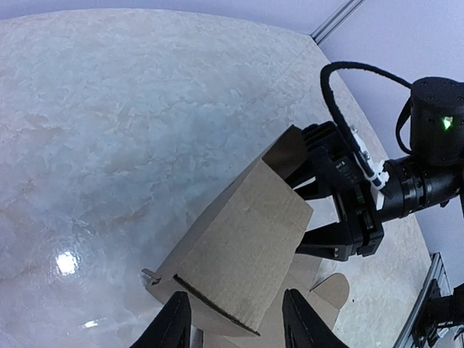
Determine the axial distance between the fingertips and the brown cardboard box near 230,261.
41mm
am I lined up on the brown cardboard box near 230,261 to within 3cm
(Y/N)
Y
